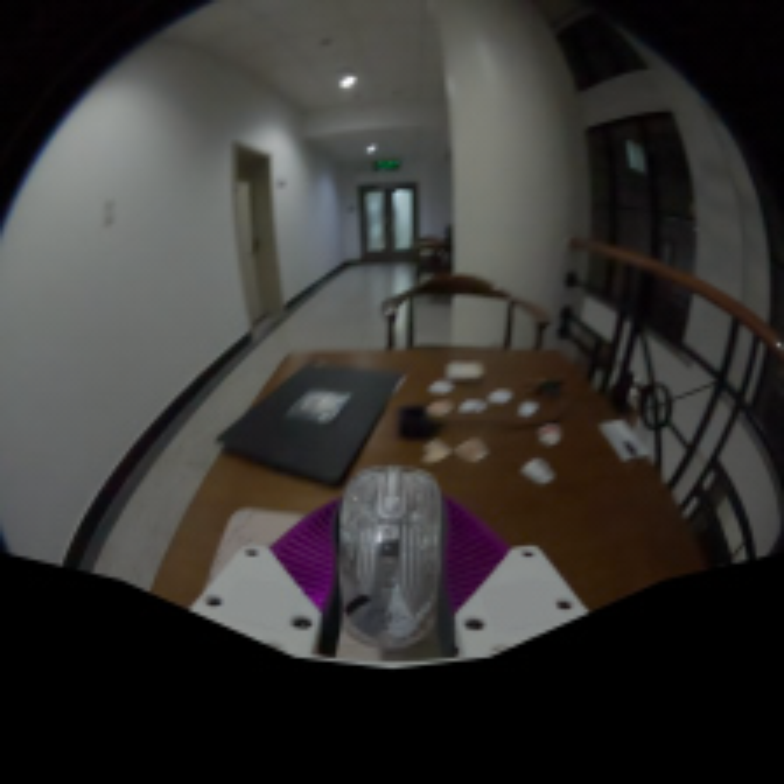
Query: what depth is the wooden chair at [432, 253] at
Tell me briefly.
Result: Estimated at 428.9 centimetres.
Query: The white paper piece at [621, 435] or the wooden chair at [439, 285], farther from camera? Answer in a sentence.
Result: The wooden chair is the farther one.
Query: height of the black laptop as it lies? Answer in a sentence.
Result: It stands 1.6 centimetres high.
